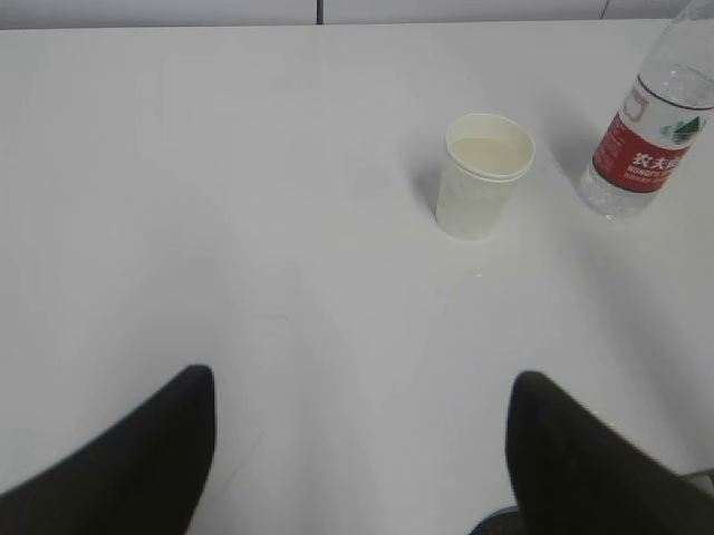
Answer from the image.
[request] Hey, is the hand aimed at the cup seen at (x=489, y=155) to within about 4.5 cm? Reply YES or NO.
[reply] NO
[request] Say how the jaws should travel, in their own frame, to arrive at the bottle seen at (x=667, y=106).
[reply] 22.1 cm to the right; 3.0 cm up; 31.6 cm forward
[request] how much further does the gripper need to advance to be level with the cup seen at (x=489, y=155)
[reply] Approx. 32.8 cm
